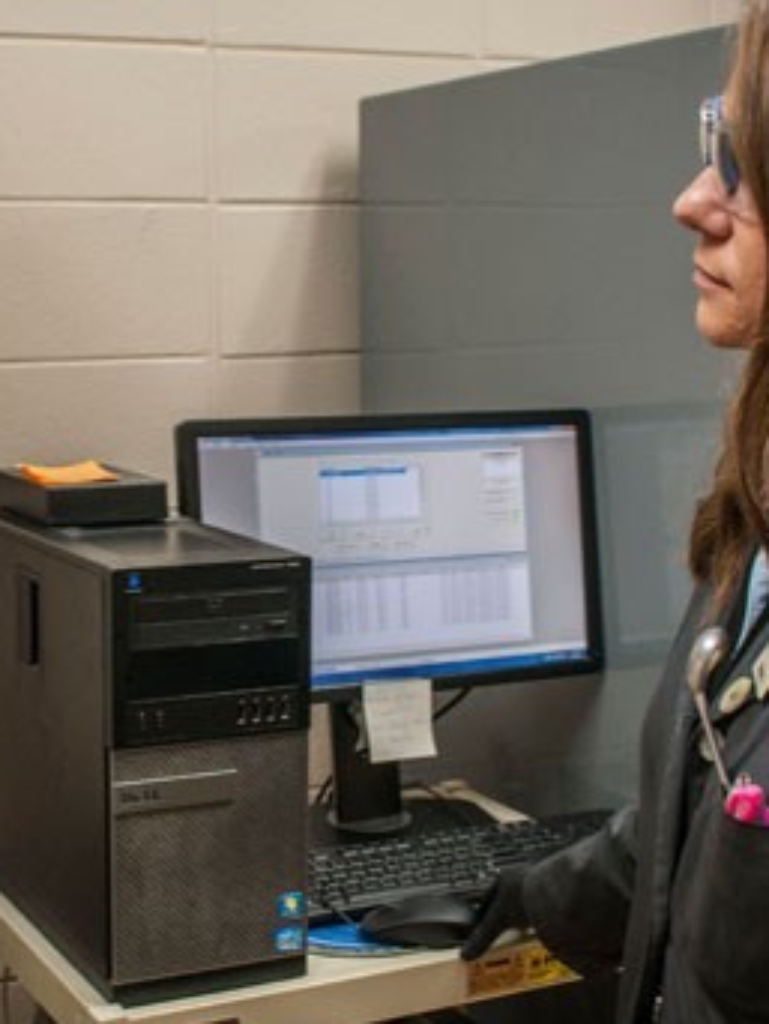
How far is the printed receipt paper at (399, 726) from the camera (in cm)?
213.1
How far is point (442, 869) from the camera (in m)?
2.01
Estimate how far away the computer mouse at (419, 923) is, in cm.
185.2
